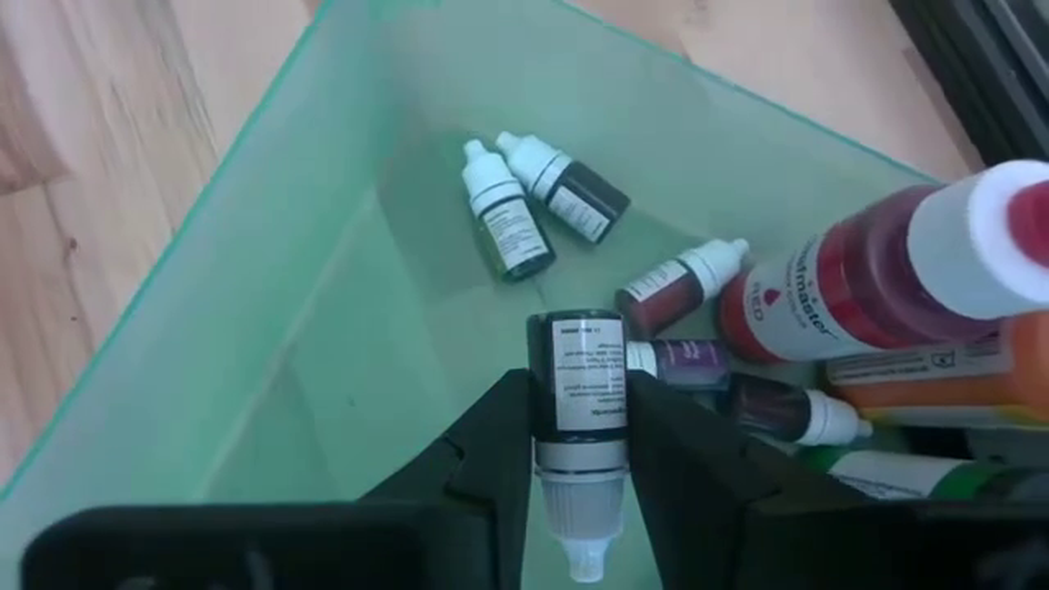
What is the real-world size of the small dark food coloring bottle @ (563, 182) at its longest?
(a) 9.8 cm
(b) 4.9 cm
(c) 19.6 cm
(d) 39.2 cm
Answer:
b
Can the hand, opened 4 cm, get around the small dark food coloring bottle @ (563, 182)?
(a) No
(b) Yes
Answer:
b
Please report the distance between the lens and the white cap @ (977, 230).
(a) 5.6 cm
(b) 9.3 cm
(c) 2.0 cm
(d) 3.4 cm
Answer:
b
